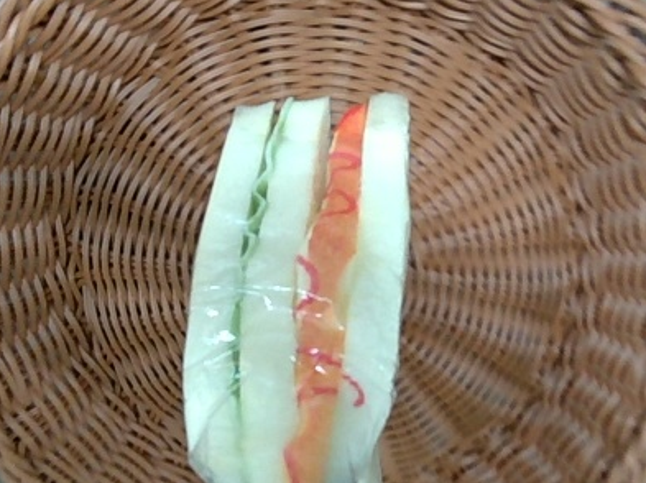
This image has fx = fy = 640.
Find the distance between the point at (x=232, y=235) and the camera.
Around 15.1 cm.
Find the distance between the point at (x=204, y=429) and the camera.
Around 13.0 cm.
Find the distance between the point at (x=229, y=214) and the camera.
Around 15.5 cm.
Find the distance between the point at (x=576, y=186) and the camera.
Around 26.0 cm.
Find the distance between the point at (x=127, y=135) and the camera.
Around 26.5 cm.
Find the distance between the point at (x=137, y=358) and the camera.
Around 28.3 cm.
